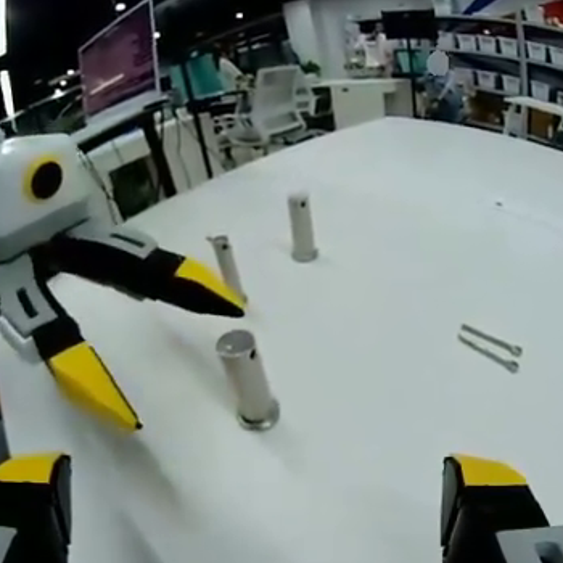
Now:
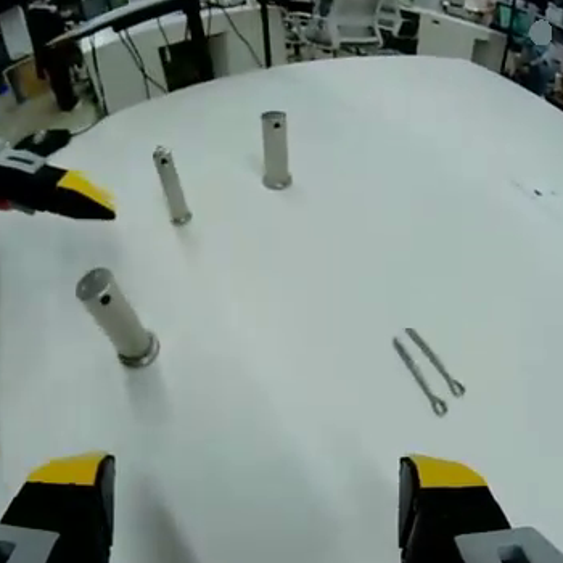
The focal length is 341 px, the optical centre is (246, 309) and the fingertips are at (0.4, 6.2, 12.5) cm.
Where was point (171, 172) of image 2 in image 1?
[229, 258]
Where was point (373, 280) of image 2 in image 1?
[420, 302]
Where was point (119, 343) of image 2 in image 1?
[249, 407]
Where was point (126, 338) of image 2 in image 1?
[259, 398]
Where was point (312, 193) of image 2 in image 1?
[338, 258]
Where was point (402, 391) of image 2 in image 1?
[480, 366]
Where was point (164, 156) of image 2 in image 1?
[224, 242]
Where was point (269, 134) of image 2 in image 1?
[296, 214]
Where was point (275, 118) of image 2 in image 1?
[301, 198]
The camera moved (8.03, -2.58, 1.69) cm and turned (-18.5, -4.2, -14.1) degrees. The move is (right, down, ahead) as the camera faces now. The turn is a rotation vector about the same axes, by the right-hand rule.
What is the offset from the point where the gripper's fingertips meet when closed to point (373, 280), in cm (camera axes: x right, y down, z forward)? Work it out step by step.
Same point in image 1: (420, 302)
Lens distortion: too large to triangulate
Depth ≈ 21.2 cm
Right of the camera ≈ 8.3 cm
Down from the camera ≈ -1.9 cm
Offset = (right, down, depth) − fingertips = (8.3, -1.9, 21.2) − (0.4, 6.2, 12.5) = (7.9, -8.1, 8.7) cm
Would the fingertips close on that exact spot? no
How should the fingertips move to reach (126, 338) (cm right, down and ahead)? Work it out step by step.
Same point in image 1: (259, 398)
Lens distortion: small
With the camera's turn undone = (259, 398) rotated by (18.5, 4.2, 14.1) degrees = (275, 291)
Parallax in x = 275 − 126 = 149 px
Pixels from centre = 275 − 246 = 29 px
Depth = (focal length × move right − pixels from centre × move ahead) ÷ parallax = (341 × 8.03 − 29 × 1.69) ÷ 149 = (2738.23 − 49.01) ÷ 149 = 2689.22 ÷ 149 = 18.0 cm
Right of the camera ≈ -6.7 cm
Down from the camera ≈ 1.6 cm
Offset = (right, down, depth) − fingertips = (-6.7, 1.6, 18.0) − (0.4, 6.2, 12.5) = (-7.1, -4.6, 5.5) cm
Would the fingertips close on that exact spot? no
